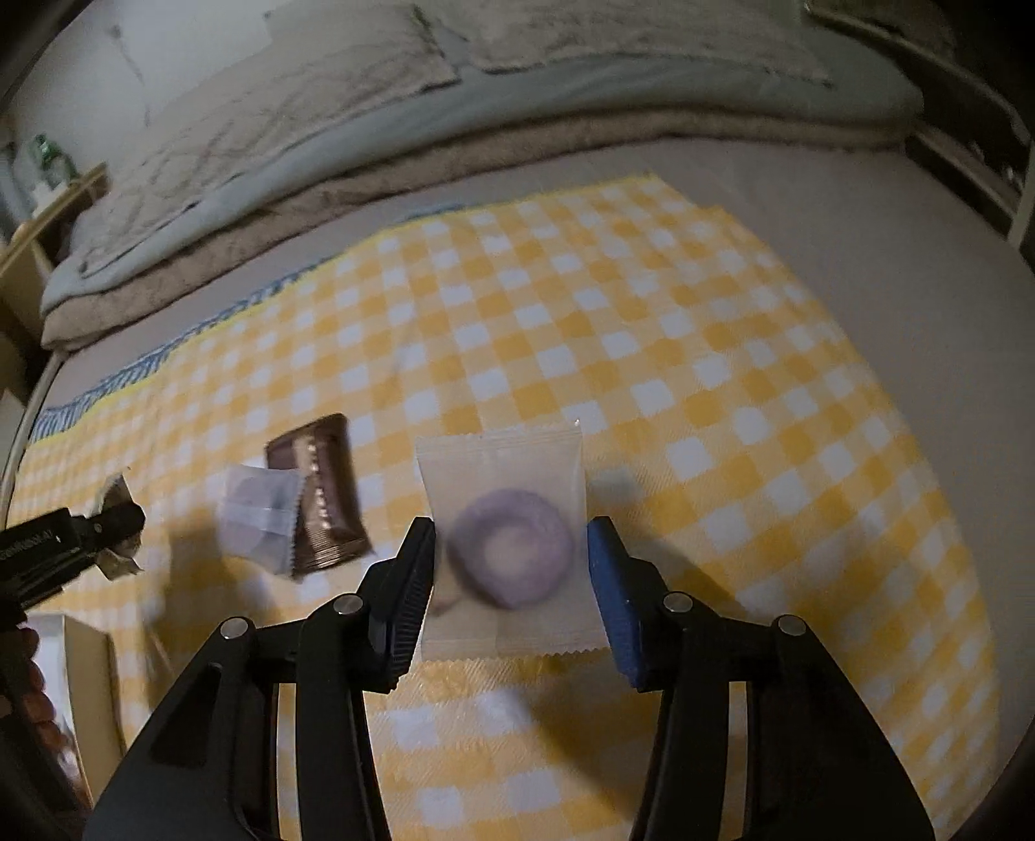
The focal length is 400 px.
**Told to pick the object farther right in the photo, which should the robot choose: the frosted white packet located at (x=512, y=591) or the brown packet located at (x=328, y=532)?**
The frosted white packet

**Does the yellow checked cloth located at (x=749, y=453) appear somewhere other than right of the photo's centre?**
No

